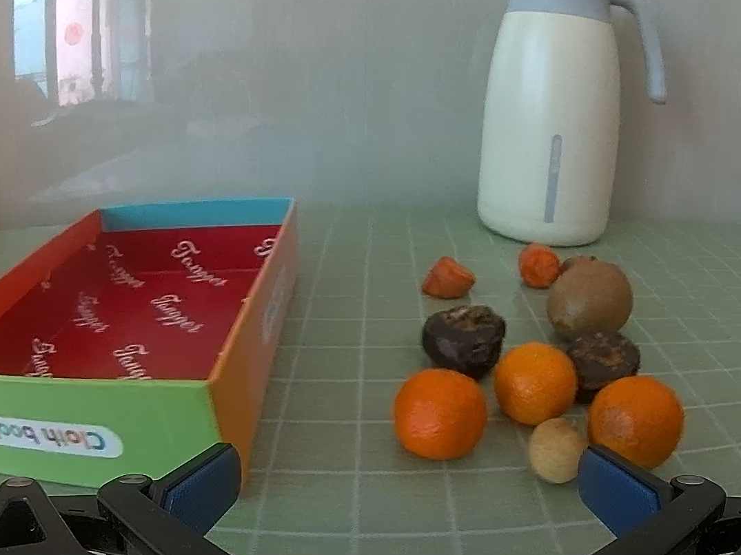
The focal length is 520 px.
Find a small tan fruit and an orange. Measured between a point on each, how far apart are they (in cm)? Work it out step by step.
Small tan fruit: at (555, 449), depth: about 19.2 cm
Orange: at (440, 412), depth: about 19.8 cm
Difference in the image plane: about 4.7 cm
Depth difference = 19.8 - 19.2 = 0.6 cm
Distance = sqrt(difference in the image plane^2 + depth difference^2) = sqrt(4.7^2 + 0.6^2) = 4.7 cm
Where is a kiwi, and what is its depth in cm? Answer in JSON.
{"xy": [593, 294], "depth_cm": 28.3}
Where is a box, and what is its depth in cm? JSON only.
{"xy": [122, 350], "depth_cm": 27.3}
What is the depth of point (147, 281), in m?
0.35
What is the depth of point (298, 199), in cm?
54.3
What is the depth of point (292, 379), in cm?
26.1
